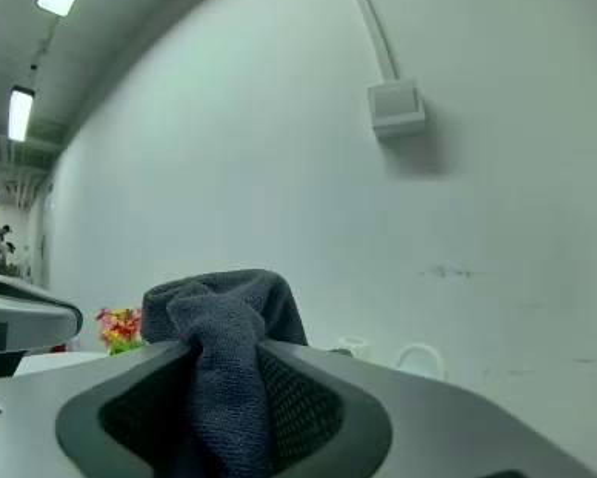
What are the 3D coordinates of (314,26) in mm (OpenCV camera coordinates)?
(75, -520, 470)

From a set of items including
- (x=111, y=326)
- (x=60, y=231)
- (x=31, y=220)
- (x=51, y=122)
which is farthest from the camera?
(x=31, y=220)

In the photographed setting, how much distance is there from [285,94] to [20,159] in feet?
14.468

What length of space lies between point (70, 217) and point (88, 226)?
0.605 metres

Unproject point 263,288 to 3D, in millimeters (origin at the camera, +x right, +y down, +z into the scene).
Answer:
(-18, 27, 125)

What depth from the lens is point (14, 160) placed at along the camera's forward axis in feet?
5.718

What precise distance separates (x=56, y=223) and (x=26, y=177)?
2.491m

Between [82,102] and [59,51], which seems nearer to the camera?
[59,51]

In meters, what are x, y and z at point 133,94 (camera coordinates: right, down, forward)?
(-0.825, -0.786, 0.891)

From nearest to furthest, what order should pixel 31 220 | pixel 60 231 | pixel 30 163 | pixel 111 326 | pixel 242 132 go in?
1. pixel 111 326
2. pixel 242 132
3. pixel 60 231
4. pixel 30 163
5. pixel 31 220

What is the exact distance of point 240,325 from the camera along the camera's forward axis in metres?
0.098

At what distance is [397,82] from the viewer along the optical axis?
1.159ft

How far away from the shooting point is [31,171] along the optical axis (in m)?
2.068

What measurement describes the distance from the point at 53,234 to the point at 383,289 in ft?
9.688

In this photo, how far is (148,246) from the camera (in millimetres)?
691

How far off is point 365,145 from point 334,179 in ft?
0.275

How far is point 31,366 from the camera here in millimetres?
285

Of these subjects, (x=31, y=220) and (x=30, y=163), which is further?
(x=31, y=220)

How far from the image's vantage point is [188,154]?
0.635 metres

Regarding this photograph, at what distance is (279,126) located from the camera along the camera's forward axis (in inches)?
19.73

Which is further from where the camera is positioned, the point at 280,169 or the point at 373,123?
the point at 280,169

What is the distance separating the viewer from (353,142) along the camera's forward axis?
0.431 meters

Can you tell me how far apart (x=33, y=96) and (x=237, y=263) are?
2238 mm
